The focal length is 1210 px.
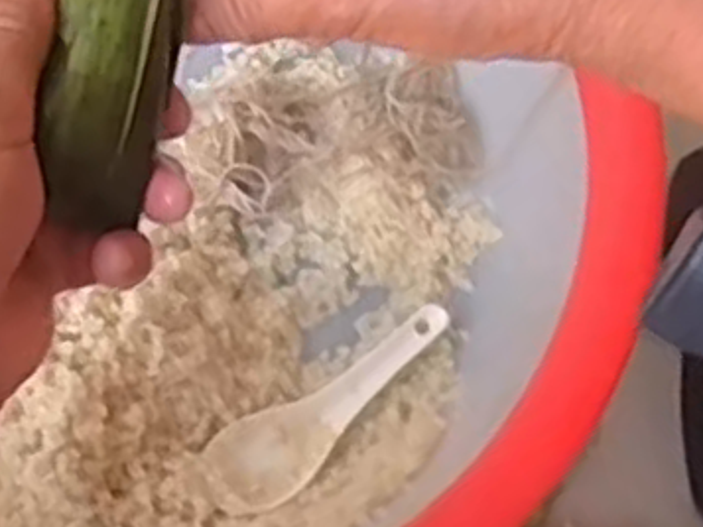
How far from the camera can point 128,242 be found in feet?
1.060

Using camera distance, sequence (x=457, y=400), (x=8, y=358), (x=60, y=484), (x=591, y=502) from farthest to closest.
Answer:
(x=591, y=502) > (x=457, y=400) > (x=60, y=484) > (x=8, y=358)

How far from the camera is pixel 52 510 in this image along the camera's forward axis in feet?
1.440

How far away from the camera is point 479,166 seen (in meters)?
0.536

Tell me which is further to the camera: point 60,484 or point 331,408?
point 331,408

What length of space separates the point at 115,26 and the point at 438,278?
0.842 ft

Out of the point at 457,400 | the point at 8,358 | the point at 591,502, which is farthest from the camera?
the point at 591,502

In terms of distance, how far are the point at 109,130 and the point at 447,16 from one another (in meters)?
0.091

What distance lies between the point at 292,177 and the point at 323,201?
0.059 feet

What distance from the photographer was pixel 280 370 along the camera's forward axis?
0.511 metres

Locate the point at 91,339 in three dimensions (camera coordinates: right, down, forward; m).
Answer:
(-0.100, 0.029, 0.461)

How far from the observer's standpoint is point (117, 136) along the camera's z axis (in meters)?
0.311

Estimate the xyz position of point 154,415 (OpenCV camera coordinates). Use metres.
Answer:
(-0.077, 0.060, 0.473)

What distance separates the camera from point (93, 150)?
0.309 m

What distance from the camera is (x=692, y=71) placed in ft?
0.914

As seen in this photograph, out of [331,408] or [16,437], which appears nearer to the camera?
[16,437]

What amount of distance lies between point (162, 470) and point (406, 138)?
0.181m

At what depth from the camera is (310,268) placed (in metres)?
0.535

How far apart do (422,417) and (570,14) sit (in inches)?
9.55

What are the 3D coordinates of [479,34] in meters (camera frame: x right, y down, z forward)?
(0.030, -0.055, 0.289)

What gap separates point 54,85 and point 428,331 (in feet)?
0.821

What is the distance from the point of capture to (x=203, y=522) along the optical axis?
1.515 ft
